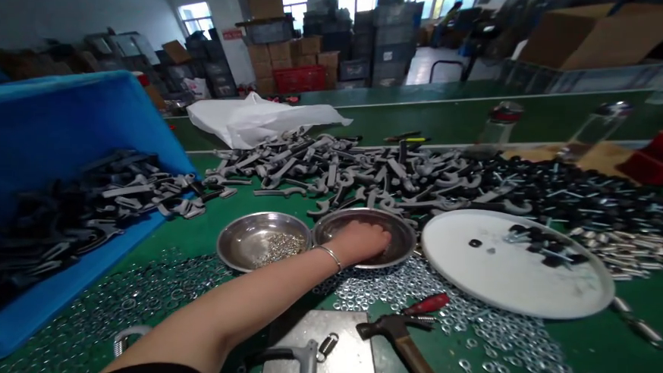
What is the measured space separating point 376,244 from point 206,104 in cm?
115.4

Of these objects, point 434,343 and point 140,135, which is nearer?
point 434,343

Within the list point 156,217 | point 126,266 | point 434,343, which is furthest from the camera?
point 156,217

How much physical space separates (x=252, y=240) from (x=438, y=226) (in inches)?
15.16

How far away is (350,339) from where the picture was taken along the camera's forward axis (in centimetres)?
30.7

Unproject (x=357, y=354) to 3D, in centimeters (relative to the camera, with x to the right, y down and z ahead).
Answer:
(3.7, 30.9, 29.2)

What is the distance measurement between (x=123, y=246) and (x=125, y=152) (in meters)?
0.34

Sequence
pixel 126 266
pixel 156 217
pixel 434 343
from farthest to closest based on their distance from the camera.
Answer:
1. pixel 156 217
2. pixel 126 266
3. pixel 434 343

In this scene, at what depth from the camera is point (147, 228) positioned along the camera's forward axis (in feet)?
1.75

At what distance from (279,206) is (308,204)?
0.08 m

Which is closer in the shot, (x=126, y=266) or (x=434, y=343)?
(x=434, y=343)

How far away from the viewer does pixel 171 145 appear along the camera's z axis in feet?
2.01

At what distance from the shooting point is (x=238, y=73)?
4.14 m

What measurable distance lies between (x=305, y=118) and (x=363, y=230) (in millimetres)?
763

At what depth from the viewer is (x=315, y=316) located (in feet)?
1.11

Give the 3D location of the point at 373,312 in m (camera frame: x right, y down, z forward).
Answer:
(0.068, 0.271, 0.357)

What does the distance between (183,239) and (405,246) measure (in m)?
0.49

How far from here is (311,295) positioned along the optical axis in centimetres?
38.3

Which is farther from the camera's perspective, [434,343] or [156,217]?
[156,217]

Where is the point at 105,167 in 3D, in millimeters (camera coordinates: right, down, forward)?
(-586, -68, 555)

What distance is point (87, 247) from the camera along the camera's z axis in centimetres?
44.7

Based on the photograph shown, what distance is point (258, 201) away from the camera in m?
0.65

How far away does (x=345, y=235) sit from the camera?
395 millimetres
